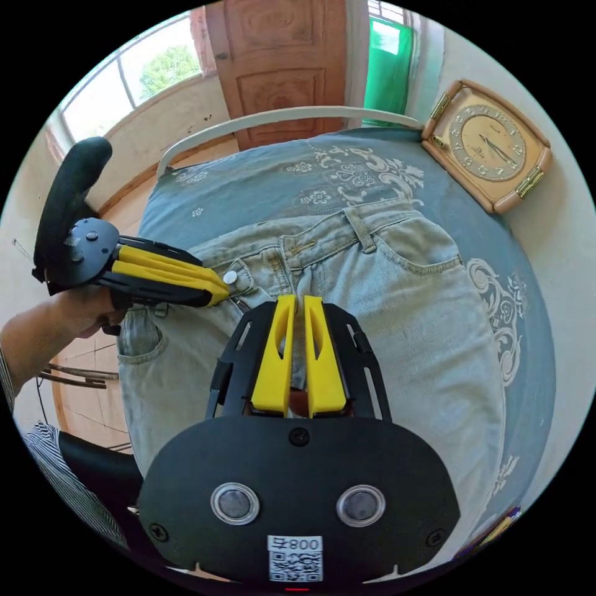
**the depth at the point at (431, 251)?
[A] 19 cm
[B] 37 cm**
A

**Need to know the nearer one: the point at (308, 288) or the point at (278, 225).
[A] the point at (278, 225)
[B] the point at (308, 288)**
B

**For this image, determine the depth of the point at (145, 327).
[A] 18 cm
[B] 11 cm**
A

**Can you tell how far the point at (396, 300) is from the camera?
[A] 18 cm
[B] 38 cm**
A

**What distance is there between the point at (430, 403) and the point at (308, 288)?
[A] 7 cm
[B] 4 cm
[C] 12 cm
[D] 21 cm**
D

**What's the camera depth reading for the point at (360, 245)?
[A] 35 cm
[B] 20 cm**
B

